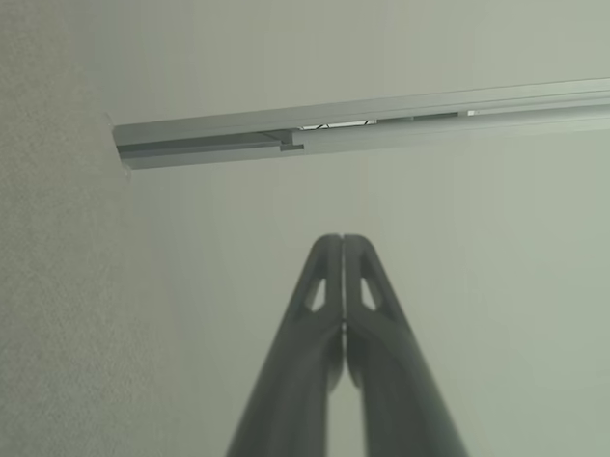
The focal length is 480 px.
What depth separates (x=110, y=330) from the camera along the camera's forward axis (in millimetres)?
334

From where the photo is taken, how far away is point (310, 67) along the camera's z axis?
584 mm

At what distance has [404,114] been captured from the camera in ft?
1.98

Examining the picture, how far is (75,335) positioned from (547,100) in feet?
1.84

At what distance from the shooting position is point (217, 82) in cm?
60.6

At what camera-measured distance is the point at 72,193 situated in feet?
0.99

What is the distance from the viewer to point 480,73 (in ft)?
1.84

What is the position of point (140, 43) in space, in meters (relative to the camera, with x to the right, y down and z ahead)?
(-0.204, -0.229, 0.587)

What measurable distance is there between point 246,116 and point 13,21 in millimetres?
385

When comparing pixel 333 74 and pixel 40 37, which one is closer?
pixel 40 37

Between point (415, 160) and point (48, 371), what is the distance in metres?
0.51

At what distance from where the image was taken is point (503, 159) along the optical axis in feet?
2.10

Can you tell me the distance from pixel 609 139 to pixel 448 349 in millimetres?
439

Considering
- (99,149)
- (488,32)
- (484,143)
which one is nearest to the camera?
(99,149)

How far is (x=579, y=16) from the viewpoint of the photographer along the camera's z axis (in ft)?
1.69

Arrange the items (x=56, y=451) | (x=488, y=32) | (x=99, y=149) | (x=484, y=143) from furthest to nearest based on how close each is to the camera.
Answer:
(x=484, y=143) > (x=488, y=32) > (x=99, y=149) > (x=56, y=451)

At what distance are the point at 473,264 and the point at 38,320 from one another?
629 mm

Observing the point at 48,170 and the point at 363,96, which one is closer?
the point at 48,170

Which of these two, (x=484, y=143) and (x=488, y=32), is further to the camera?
(x=484, y=143)

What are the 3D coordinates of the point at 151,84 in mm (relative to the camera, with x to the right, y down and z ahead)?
(-198, -186, 613)

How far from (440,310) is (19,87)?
2.272 feet

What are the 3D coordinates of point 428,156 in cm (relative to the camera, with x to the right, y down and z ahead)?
(17.0, -10.0, 64.6)

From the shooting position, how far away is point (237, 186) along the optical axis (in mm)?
686
